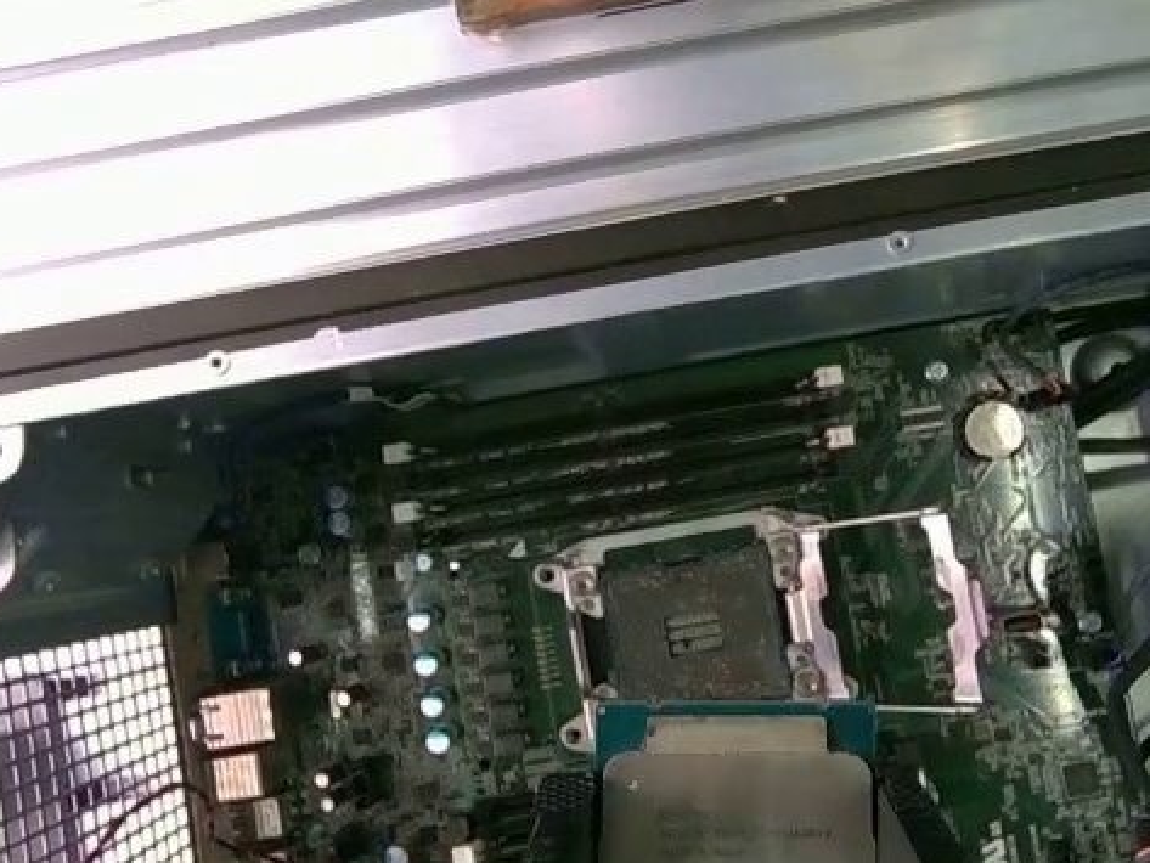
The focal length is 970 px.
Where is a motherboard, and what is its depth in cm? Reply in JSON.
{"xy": [837, 521], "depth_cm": 33.4}
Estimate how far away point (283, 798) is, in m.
0.320
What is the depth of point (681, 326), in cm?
27.1
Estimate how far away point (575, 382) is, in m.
0.338
